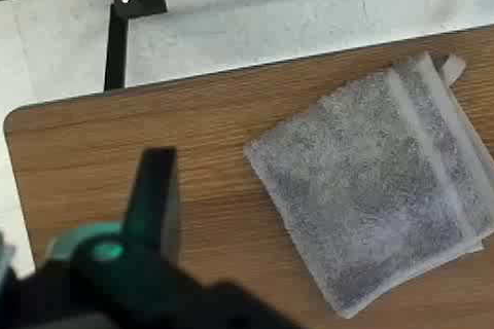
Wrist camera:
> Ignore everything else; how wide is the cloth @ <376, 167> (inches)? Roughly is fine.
7 inches
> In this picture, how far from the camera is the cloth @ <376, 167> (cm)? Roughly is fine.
65 centimetres
